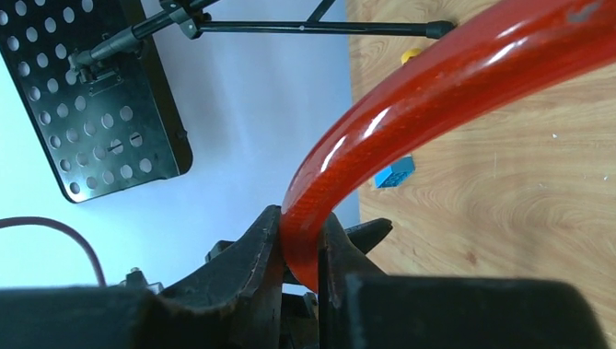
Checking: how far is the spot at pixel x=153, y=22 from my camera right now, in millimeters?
499 mm.
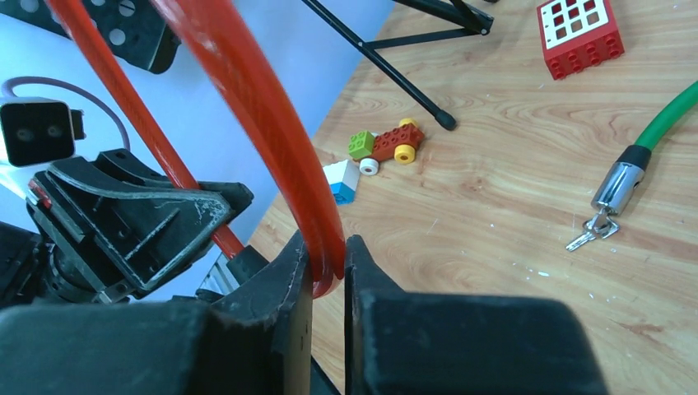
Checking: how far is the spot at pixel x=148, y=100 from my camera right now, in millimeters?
616 mm.
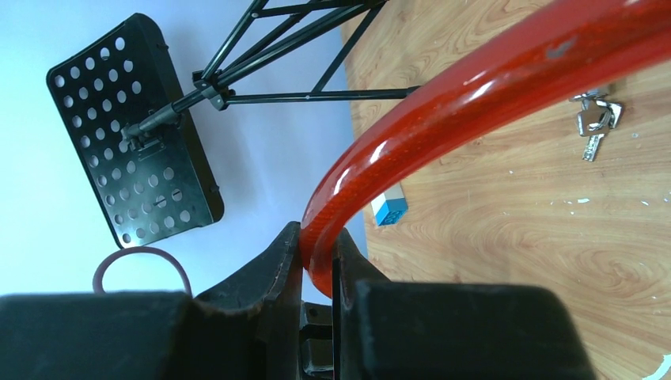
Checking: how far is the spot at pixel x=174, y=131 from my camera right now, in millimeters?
615 mm.
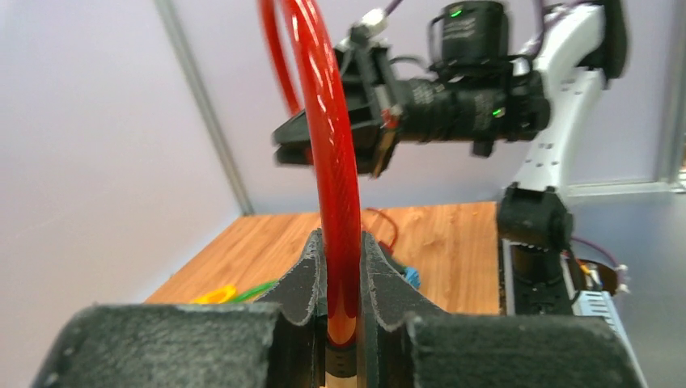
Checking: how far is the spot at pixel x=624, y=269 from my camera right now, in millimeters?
486 mm.
